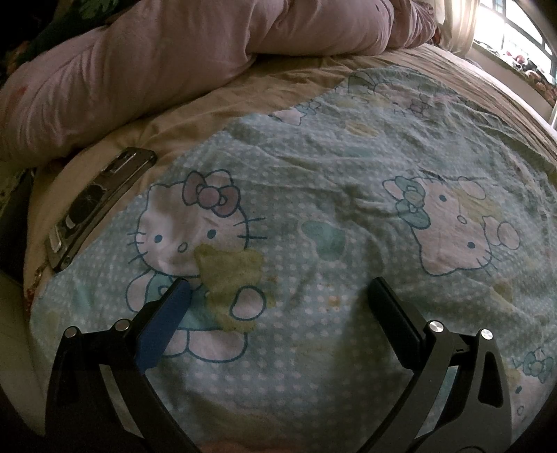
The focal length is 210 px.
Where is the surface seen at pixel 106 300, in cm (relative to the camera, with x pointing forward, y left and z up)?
(9.0, 10.2, -4.6)

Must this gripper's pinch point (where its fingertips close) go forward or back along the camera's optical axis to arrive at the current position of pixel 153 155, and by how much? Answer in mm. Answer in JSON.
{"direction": "forward", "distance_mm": 40}

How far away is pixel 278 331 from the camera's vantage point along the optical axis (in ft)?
0.274

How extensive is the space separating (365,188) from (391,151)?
5.6 cm

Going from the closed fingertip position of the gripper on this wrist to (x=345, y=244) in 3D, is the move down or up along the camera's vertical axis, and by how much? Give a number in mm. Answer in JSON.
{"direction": "up", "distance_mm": 23}

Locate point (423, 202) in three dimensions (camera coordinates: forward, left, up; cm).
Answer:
(11.9, -9.7, 1.3)

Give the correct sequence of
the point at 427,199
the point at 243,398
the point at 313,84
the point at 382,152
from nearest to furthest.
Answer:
1. the point at 243,398
2. the point at 427,199
3. the point at 382,152
4. the point at 313,84

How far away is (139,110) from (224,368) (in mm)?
290

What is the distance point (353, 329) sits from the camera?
3.23 inches

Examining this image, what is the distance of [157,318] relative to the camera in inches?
2.75

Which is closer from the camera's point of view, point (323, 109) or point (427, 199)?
point (427, 199)

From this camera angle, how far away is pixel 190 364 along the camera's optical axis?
0.074 metres

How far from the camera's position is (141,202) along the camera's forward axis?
0.440 ft

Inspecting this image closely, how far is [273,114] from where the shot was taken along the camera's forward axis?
184 millimetres

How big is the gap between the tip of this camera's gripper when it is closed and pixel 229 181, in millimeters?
69

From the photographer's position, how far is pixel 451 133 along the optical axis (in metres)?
0.166

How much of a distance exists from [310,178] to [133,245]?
12.1cm

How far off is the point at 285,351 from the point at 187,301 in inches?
2.01

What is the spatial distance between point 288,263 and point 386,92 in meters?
0.253

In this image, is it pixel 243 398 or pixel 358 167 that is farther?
pixel 358 167

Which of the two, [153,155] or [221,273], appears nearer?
[221,273]

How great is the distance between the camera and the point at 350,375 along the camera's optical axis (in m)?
0.070

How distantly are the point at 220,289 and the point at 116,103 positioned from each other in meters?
0.254

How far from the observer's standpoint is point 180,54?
169 millimetres

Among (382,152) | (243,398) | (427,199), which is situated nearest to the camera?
(243,398)

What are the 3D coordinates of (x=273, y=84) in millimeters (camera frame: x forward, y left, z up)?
(239, 7, 180)

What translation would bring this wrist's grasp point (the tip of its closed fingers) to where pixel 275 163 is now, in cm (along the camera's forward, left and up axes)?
(0.9, 0.1, 7.4)
